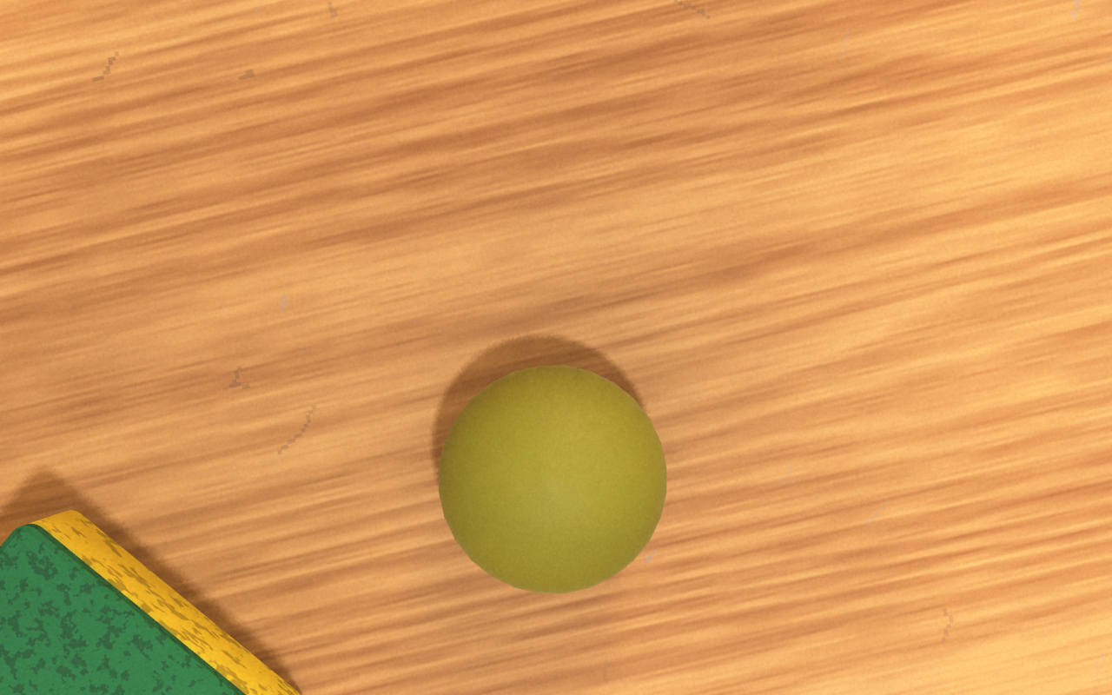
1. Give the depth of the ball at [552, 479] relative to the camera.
0.350 metres.
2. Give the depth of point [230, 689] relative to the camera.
0.354 metres.
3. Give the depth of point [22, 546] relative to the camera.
0.353 metres.
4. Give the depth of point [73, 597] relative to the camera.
0.353 metres.
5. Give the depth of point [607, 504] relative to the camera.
0.352 metres.
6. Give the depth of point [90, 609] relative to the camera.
0.353 metres.
